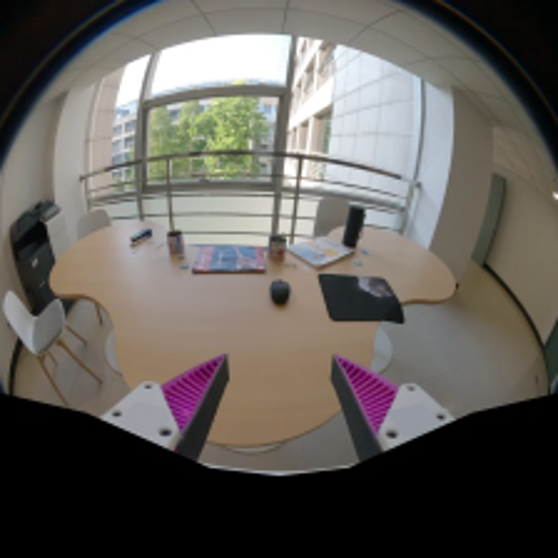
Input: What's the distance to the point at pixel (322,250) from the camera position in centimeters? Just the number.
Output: 97.2
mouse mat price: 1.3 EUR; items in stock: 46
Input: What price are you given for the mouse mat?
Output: 1.3 EUR
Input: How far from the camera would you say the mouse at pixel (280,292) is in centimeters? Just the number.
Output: 65.3
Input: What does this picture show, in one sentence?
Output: It shows a wooden table with a mouse, mats and other small items on it in front of a big window, with two gripper fingers with magenta ridged pads in the foreground.
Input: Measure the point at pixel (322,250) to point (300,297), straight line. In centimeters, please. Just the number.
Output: 35.7
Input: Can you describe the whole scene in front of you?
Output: I'm facing a light wooden table with a curved edge in a bright office-like room, with a dark computer mouse, a black mat with a printed picture, a colourful flat item, two cup-like containers and a dark upright cylinder on it. Pale chairs stand around the table, and a black machine that looks like a printer is on the left. Behind it all, a big window with a metal railing looks out on green trees and buildings.
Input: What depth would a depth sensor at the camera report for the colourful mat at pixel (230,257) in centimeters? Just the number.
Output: 86.2
